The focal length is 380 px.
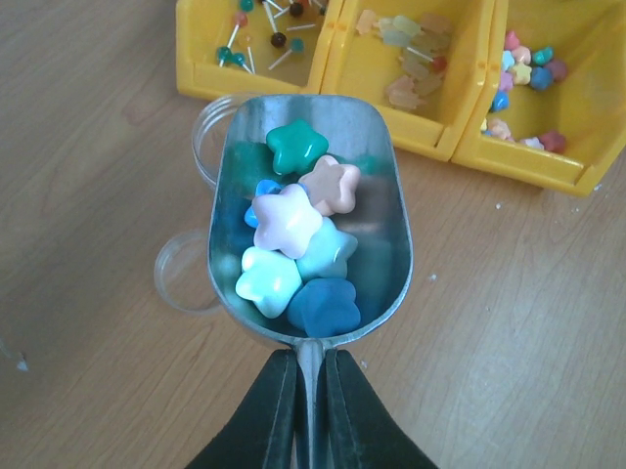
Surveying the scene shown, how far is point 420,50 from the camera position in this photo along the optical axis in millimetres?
386

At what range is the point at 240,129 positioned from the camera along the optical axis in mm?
137

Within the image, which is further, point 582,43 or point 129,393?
point 582,43

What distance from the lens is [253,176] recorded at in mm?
139

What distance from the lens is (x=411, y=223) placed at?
32.8 cm

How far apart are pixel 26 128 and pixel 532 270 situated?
0.454 m

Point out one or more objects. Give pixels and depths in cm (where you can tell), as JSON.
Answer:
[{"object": "metal scoop", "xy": [380, 264], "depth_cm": 11.8}, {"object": "round clear lid", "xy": [176, 279]}, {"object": "small clear cup", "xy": [207, 137]}]

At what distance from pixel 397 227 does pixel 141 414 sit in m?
0.243

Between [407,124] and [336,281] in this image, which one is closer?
[336,281]

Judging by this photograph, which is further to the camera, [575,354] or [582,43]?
[582,43]

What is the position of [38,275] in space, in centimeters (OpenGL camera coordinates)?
(-20.8, -3.0, -29.1)

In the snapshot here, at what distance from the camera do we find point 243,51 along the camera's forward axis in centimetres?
37.2

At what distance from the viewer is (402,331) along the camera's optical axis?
0.975 feet

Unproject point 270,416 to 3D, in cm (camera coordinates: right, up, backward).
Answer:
(-0.6, -2.9, -6.2)

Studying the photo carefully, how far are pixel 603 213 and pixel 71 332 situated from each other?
45.9 cm

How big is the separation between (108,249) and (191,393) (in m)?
0.130

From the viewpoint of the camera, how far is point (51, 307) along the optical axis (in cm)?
28.4

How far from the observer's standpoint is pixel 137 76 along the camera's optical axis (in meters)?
0.357
